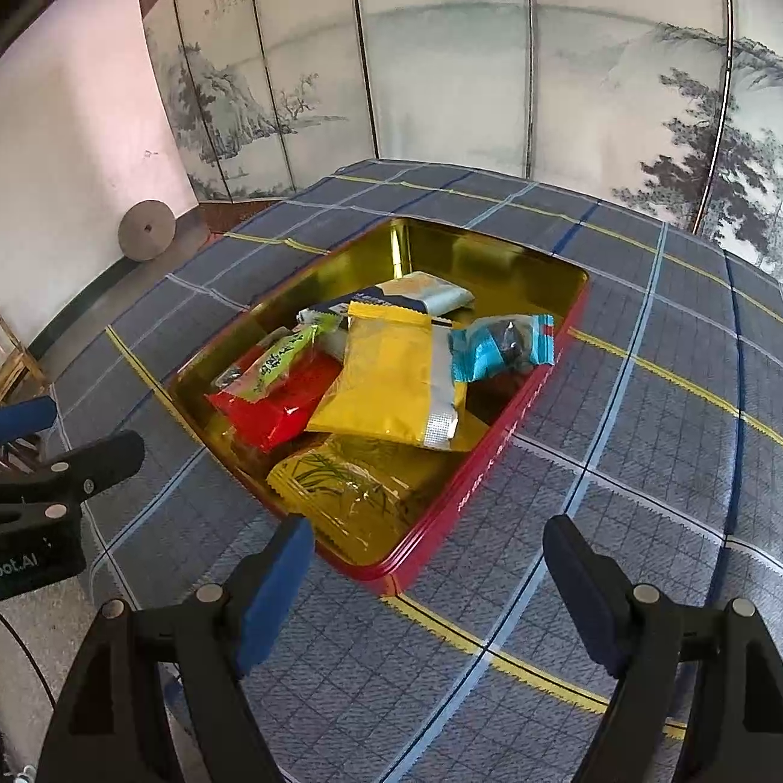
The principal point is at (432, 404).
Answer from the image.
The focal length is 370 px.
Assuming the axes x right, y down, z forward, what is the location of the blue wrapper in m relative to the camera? 0.038, -0.031, 0.179
